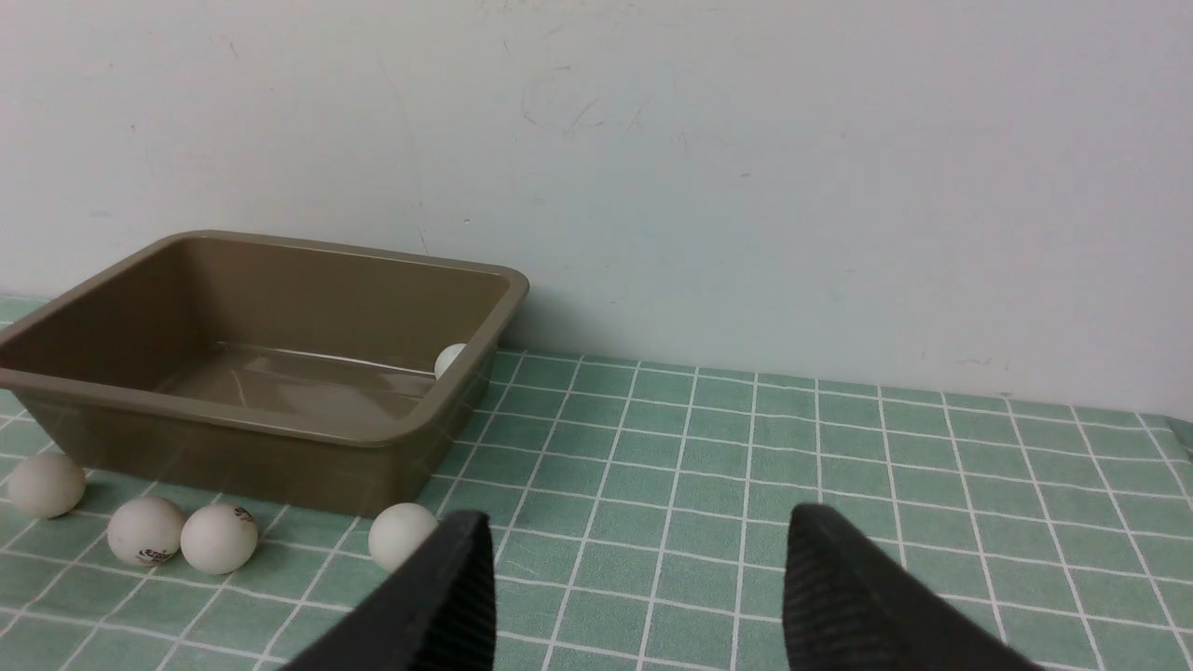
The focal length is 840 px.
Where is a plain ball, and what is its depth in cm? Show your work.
Location: (47, 481)
Opposite edges: (23, 462), (70, 509)
Span in the image = √((70 − 23)² + (509 − 462)²) = 66 px
Real span ≈ 4.0 cm
Depth = focal length × real span ÷ span in the image = 840 × 4.0 ÷ 66 = 50.9 cm
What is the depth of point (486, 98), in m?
0.610
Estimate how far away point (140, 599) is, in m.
0.475
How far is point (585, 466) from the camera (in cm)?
58.3
